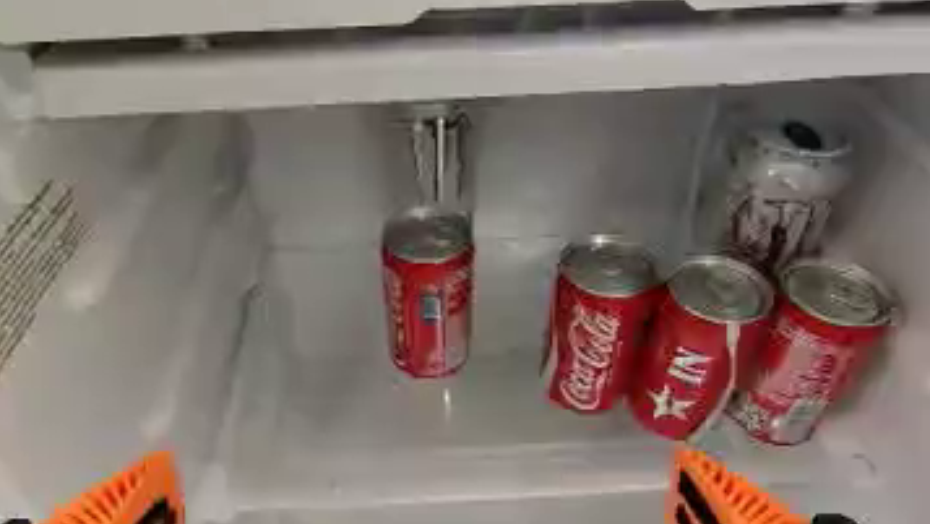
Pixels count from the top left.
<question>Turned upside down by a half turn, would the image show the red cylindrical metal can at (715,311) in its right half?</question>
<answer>no</answer>
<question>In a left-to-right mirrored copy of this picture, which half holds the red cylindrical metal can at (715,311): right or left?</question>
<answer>left</answer>
